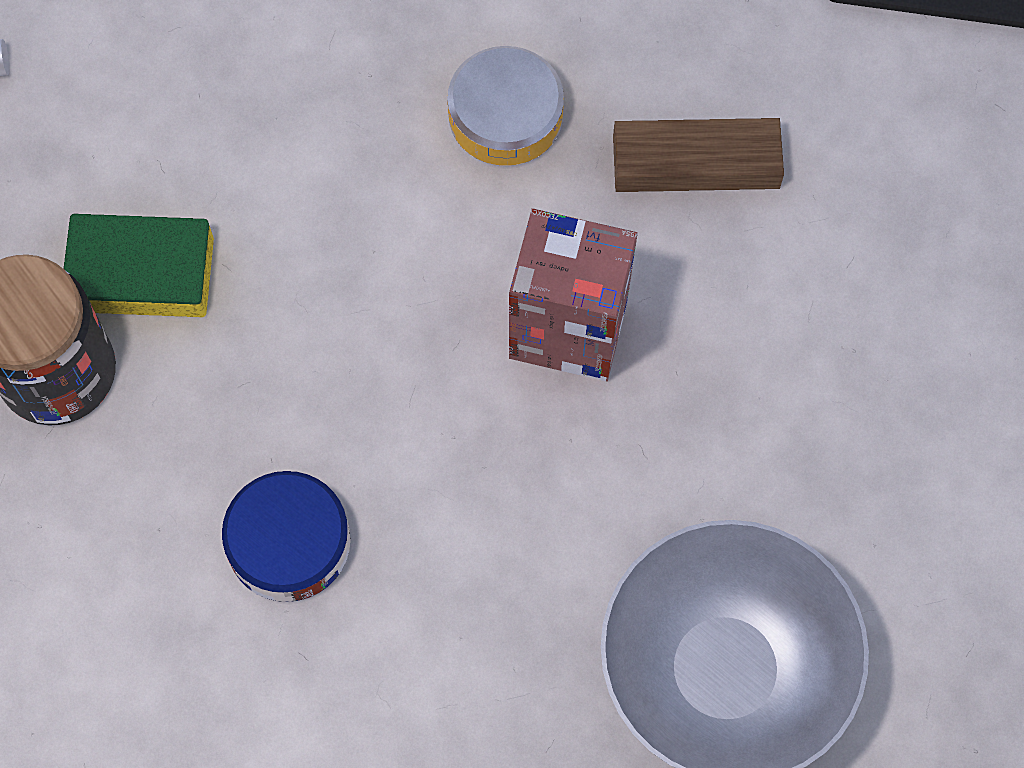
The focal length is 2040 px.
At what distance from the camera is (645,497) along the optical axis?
1.42 meters

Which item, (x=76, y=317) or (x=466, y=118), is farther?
(x=466, y=118)

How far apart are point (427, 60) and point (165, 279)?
0.872 feet

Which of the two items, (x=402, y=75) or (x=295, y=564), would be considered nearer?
(x=295, y=564)

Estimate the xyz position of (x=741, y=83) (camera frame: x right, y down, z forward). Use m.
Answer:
(0.172, -0.225, 1.526)

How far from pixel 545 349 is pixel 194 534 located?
0.901 ft

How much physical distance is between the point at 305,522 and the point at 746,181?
408 millimetres

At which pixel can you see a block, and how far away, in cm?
(698, 155), 147.7 cm

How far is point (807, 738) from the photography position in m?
1.33

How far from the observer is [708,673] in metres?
1.37

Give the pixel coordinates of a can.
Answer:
[505,105]

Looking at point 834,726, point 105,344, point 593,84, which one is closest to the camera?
point 834,726

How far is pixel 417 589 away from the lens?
4.575ft

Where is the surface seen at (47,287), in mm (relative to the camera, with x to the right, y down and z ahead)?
(-305, -63, 1338)

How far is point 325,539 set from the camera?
137.0 centimetres

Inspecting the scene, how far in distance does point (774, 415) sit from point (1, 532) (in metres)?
0.55

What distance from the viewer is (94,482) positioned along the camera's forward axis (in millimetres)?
1419

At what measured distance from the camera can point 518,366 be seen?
145.0cm

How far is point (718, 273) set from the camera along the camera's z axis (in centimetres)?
147.4
